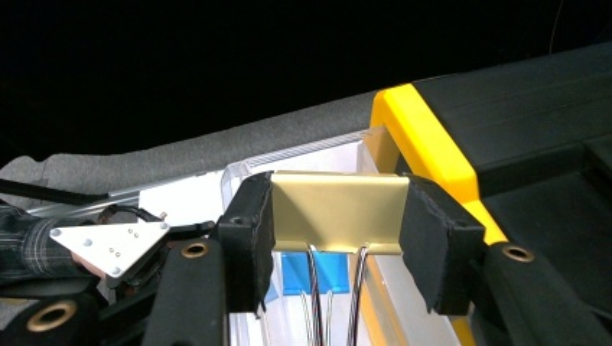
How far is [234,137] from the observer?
132.7 centimetres

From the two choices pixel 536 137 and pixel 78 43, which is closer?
pixel 536 137

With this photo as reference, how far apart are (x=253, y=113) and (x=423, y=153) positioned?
3.834 ft

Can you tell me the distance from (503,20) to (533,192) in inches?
51.82

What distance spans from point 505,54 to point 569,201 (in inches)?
57.23

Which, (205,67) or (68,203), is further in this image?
(68,203)

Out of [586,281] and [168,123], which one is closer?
[586,281]

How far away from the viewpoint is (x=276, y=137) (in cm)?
131.2

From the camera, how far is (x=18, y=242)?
1.212ft

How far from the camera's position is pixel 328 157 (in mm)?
173

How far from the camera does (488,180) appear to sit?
0.128 meters

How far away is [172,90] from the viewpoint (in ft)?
3.504

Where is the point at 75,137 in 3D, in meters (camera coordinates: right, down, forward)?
(-0.847, -0.130, 1.147)

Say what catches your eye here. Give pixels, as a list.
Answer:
- gold binder clip [335, 212]

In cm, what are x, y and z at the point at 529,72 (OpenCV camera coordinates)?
(11.6, -5.2, 16.1)

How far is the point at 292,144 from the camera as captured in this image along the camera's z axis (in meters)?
1.285

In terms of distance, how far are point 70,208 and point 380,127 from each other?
1.359 metres

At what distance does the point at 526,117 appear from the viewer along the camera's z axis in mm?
143
